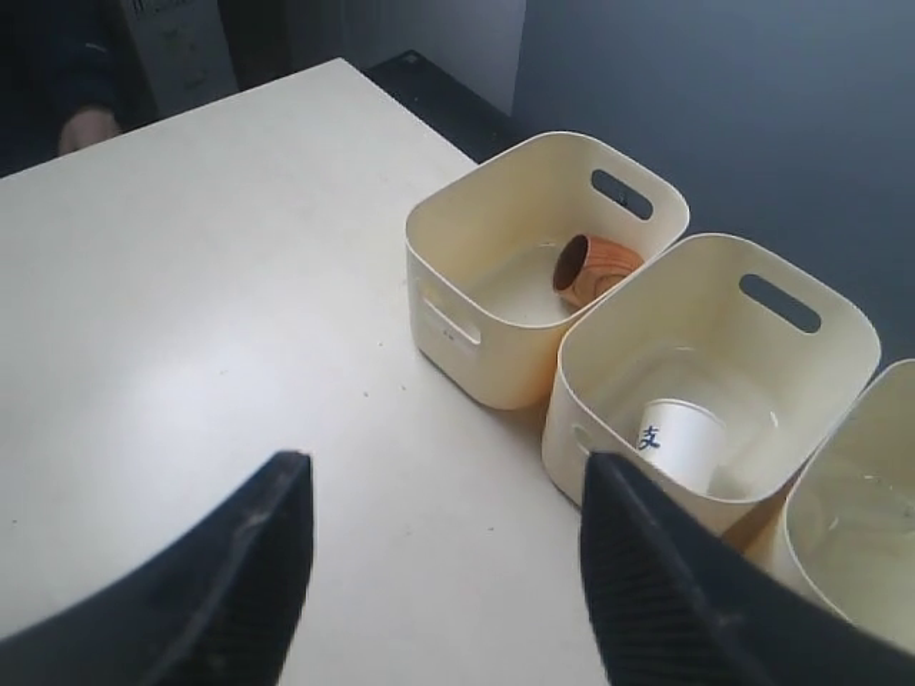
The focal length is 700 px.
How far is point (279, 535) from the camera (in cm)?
9.7
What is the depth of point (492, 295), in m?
0.75
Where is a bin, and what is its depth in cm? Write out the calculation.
Position in the image: (488, 236)
Edge pixels: (432, 360), (609, 148)
Size in the image = √((609 - 432)² + (360 - 148)²) = 276 px
Actual size ≈ 27.3 cm
Depth = focal length · actual size / size in the image = 700 · 27.3 / 276 = 69.2 cm
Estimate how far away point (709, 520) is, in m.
0.48
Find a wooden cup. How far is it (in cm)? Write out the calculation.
Position in the image: (592, 263)
Edge pixels: (556, 290), (617, 243)
Size in the image = √((617 - 556)² + (290 - 243)²) = 77 px
Actual size ≈ 7.7 cm
Depth = focal length · actual size / size in the image = 700 · 7.7 / 77 = 70.0 cm
